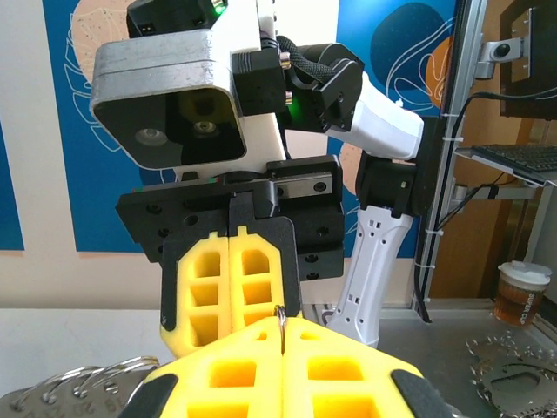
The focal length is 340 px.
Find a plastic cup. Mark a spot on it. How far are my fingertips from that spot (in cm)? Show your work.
Where the fingertips would meet: pixel (284, 335), depth ~ 9.4 cm
Plastic cup: pixel (525, 280), depth ~ 72.4 cm
Ahead = object depth - fingertip depth = 72.4 - 9.4 = 63.0 cm
Right of the fingertips ~ 52.4 cm
Down from the fingertips ~ 12.0 cm
Straight-line distance = sqrt(ahead**2 + right**2 + down**2) = sqrt(63.0**2 + 52.4**2 + 12.0**2) = 82.8 cm
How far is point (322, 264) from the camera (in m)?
0.18
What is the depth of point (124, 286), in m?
0.78
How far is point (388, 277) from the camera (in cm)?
47.2
